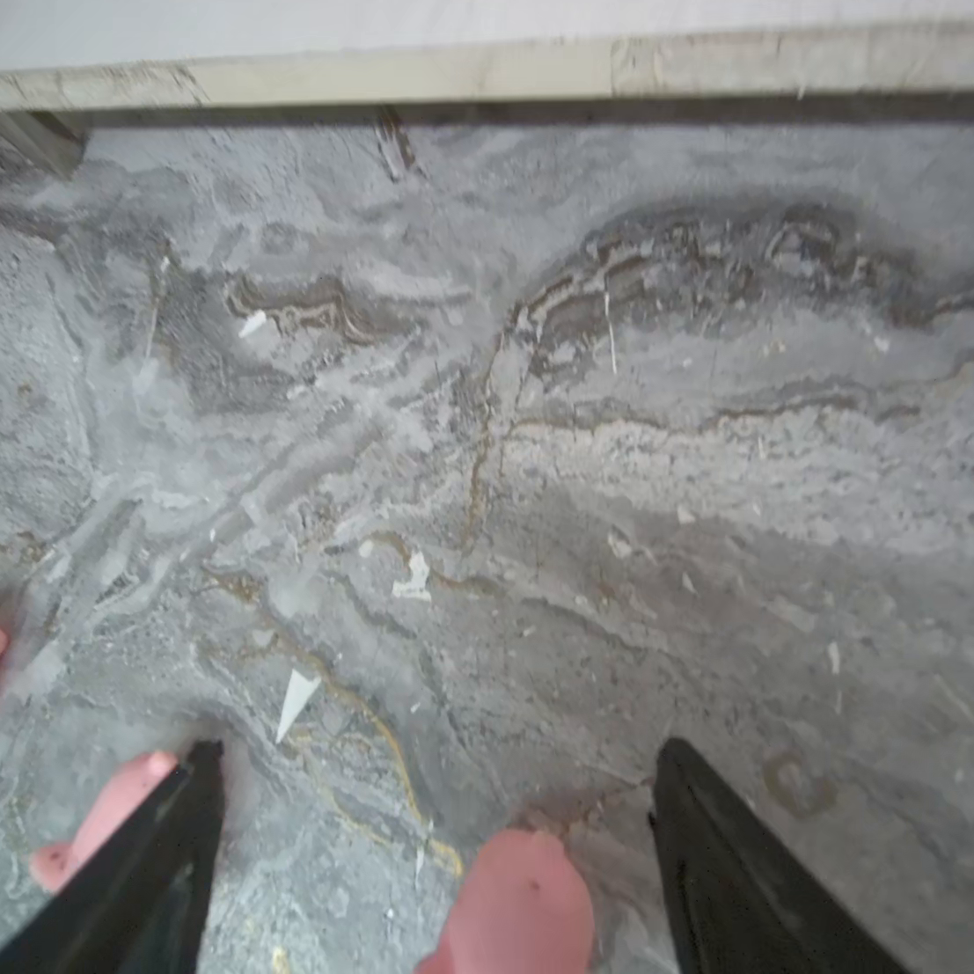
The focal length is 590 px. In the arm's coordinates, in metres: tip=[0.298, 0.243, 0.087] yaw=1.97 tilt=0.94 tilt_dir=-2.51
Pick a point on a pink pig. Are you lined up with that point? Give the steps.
Pink pig: pixel (510, 904)
Where the gripper would land if lowered vertically: (528, 760)
Offset right in the image ~ -0.001 m
Offset up in the image ~ -0.026 m
Image right, in the arm's axes = (cos(yaw), sin(yaw)) = (cos(1.97), sin(1.97)) = (-0.389, 0.921)
Image up, in the arm's axes = (-sin(yaw), cos(yaw)) = (-0.921, -0.389)
Move = offset right * image right + offset up * image up = -0.001 * (-0.389, 0.921) + (-0.026) * (-0.921, -0.389) = (0.024, 0.009) m
Goal = tip + move = (0.298, 0.243) + (0.024, 0.009) = (0.322, 0.252) m
Length of the move = sqrt(0.024**2 + 0.009**2) = 0.026 m
Lined up (within 0.02 m)? 0.026 >= 0.02, so no
